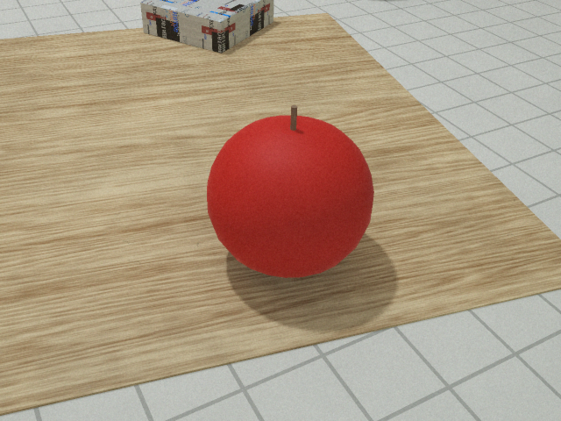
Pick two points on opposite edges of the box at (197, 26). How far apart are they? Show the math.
True span ≈ 10.1 cm
Endpoints: (143, 26), (265, 26)
Apparent span = 265 − 143 = 122 px
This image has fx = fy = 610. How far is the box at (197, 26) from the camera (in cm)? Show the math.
Depth = focal length × true span / apparent span = 610 × 10.1 / 122 = 50.5 cm
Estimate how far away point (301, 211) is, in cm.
23.4
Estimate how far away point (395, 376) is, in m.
0.236
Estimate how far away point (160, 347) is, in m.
0.242
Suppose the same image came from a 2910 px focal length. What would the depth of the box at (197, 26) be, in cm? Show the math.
Depth = focal length × true span / apparent span = 2910 × 10.1 / 122 = 240.9 cm
